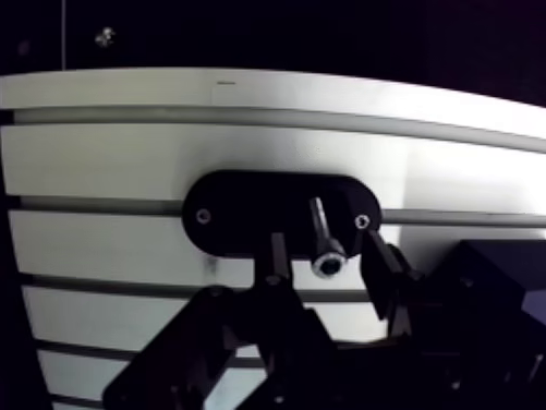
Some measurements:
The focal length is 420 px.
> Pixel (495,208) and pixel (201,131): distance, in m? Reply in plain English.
The estimated distance from pixel (201,131) to pixel (495,208) is 0.180 metres.
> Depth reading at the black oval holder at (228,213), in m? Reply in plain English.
Measured from the camera, the black oval holder at (228,213) is 0.209 metres away.
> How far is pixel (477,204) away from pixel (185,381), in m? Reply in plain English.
In the real scene, pixel (477,204) and pixel (185,381) are separated by 0.203 metres, point to point.
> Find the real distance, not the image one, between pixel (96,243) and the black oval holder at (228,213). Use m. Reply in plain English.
Taking depth into account, pixel (96,243) and the black oval holder at (228,213) are 0.080 metres apart.
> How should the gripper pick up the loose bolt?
Close the fingers gently around its sides
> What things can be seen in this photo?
Gripper fingers, a metal bolt, a black rounded plate, a slotted pale surface, a dark box-like object
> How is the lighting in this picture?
The pale surface is brightly lit, while the background and the gripper are very dark.
